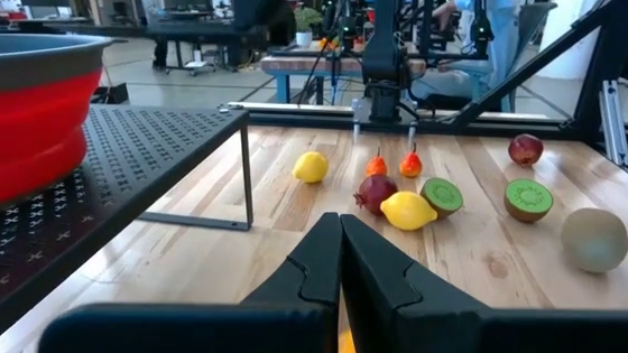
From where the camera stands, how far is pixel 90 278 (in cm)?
34.6

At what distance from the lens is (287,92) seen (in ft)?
5.81

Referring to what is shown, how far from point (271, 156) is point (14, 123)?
44.8 cm

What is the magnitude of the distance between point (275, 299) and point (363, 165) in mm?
533

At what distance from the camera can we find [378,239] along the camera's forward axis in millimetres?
88

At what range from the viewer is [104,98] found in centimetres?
355.9

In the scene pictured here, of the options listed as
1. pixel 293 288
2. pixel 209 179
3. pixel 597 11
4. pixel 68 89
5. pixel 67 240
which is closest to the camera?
pixel 293 288

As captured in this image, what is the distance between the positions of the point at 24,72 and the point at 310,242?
177mm

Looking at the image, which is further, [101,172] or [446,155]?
[446,155]

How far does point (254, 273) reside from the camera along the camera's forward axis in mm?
352

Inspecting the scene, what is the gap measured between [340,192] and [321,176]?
0.127ft

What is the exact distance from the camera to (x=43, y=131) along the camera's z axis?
0.20 metres

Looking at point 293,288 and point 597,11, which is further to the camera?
point 597,11

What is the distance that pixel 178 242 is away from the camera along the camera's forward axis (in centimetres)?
39.8

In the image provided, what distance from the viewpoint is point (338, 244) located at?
8.3cm

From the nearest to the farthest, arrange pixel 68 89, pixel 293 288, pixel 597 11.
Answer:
1. pixel 293 288
2. pixel 68 89
3. pixel 597 11

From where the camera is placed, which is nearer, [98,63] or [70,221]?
[70,221]

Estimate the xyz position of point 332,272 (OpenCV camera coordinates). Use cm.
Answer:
(0.4, 1.8, 7.0)

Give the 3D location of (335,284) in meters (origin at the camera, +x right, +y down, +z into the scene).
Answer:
(0.004, 0.020, 0.066)

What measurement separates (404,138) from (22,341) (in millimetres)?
613

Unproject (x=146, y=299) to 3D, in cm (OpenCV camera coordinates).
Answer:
(-15.0, 11.1, 32.1)

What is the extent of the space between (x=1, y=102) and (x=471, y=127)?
0.71m

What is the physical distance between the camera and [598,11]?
602mm
